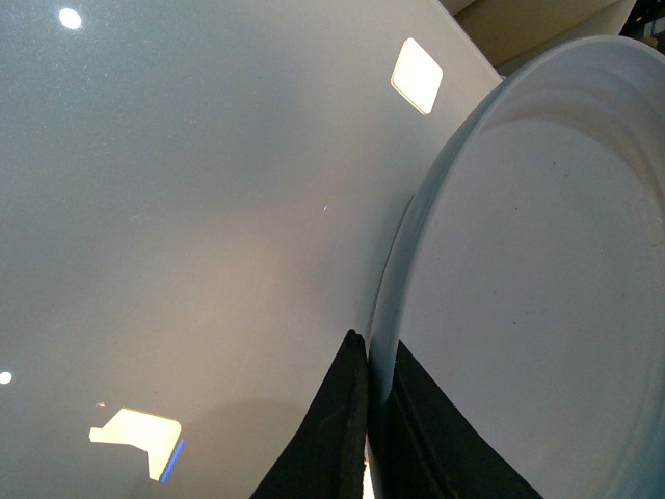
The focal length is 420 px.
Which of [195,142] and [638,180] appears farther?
[195,142]

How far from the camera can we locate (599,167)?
0.510 feet

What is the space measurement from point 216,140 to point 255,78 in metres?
0.079

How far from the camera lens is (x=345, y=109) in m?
0.461

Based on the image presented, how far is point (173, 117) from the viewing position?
357 mm

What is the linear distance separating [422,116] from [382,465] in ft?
1.660

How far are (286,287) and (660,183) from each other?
0.991 feet

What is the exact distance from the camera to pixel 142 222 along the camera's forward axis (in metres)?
0.337

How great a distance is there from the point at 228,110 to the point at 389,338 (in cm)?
35.3

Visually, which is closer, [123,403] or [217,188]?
[123,403]

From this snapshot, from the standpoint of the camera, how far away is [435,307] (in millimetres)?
121

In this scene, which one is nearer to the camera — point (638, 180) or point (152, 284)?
point (638, 180)

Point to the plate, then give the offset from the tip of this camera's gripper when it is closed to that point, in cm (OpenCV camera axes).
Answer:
(540, 281), offset (6.5, -1.2, 4.4)

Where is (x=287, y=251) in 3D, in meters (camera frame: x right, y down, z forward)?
(-0.044, -0.004, 0.407)

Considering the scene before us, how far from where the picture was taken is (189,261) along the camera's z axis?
35.5 cm

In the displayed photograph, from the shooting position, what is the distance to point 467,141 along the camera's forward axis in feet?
0.297

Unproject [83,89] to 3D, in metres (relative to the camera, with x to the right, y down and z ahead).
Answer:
(-0.193, -0.129, 0.320)

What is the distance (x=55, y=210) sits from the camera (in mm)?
303
